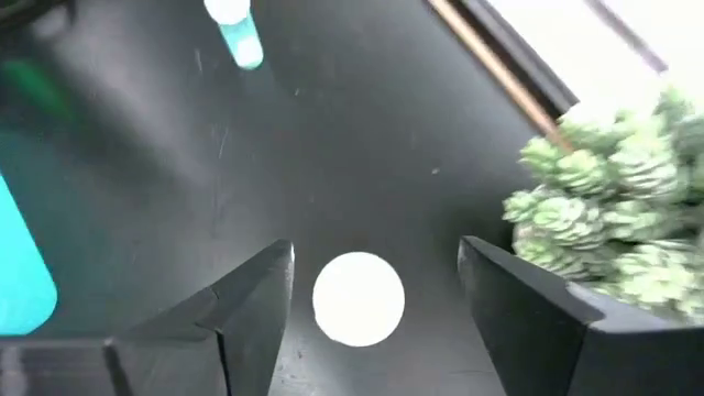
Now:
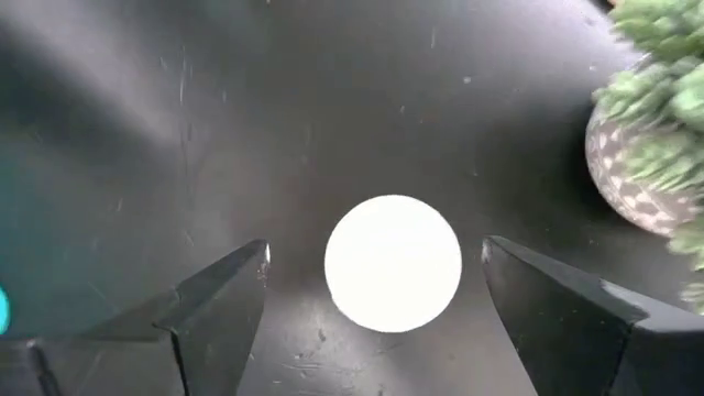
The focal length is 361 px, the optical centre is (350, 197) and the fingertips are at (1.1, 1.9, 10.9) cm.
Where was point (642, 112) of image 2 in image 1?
[528, 220]
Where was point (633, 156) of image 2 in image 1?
[525, 245]
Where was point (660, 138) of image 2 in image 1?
[535, 238]
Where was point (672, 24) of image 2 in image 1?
[551, 166]
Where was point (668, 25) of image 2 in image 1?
[549, 167]
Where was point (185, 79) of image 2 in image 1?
[224, 142]
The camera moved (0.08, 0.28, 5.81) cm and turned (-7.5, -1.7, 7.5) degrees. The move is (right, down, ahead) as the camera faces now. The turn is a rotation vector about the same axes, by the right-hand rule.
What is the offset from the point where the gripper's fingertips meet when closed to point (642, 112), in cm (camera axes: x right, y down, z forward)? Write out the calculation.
Same point in image 1: (528, 220)
Lens distortion: small
Without the rotation = (528, 220) rotated by (7.5, 1.7, -7.5) degrees = (541, 148)
Disparity in x = 541 - 642 = -101 px
Pixels from centre = 541 - 350 = 191 px
Depth = (focal length * move right - pixels from centre * move ahead) / disparity = (361 * 0.08 - 191 * 5.81) / (-101) = (28.88 - 1109.71) / (-101) = -1080.83 / (-101) = 10.7 cm
Right of the camera = (x - centre x) * depth / focal length = (642 - 350) * 10.7 / 361 = 8.7 cm
Down from the camera = (y - centre y) * depth / focal length = (112 - 197) * 10.7 / 361 = -2.5 cm
Offset = (right, down, depth) - fingertips = (8.7, -2.5, 10.7) - (1.1, 1.9, 10.9) = (7.6, -4.4, -0.2) cm
Between the fingers? no
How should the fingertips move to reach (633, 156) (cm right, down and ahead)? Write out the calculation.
Same point in image 1: (525, 245)
Lens distortion: small
Without the rotation = (525, 245) rotated by (7.5, 1.7, -7.5) degrees = (539, 174)
Disparity in x = 539 - 633 = -94 px
Pixels from centre = 539 - 350 = 189 px
Depth = (focal length * move right - pixels from centre * move ahead) / disparity = (361 * 0.08 - 189 * 5.81) / (-94) = (28.88 - 1098.09) / (-94) = -1069.21 / (-94) = 11.4 cm
Right of the camera ≈ 9.1 cm
Down from the camera ≈ -1.3 cm
Offset = (right, down, depth) - fingertips = (9.1, -1.3, 11.4) - (1.1, 1.9, 10.9) = (8.0, -3.2, 0.5) cm
Between the fingers? no
